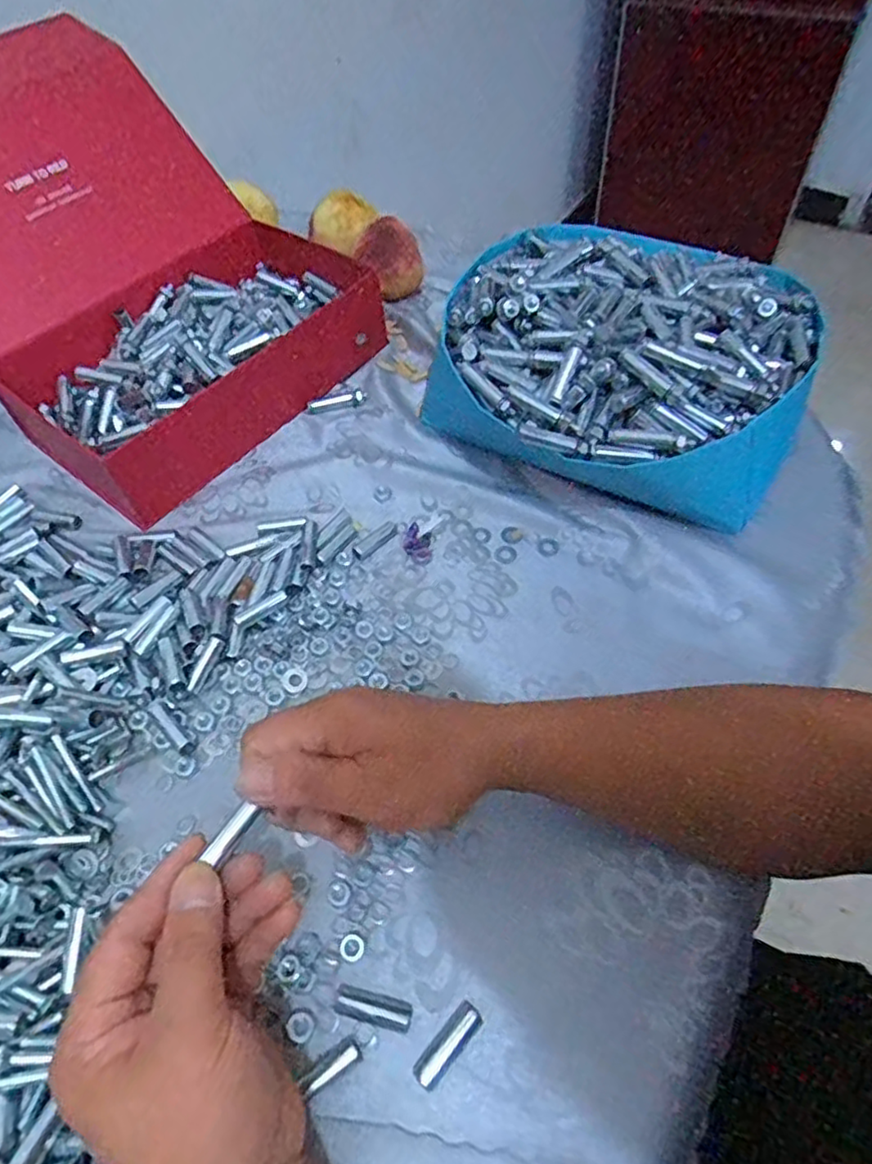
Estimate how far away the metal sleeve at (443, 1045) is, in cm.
31.6
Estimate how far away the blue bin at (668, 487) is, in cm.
53.1
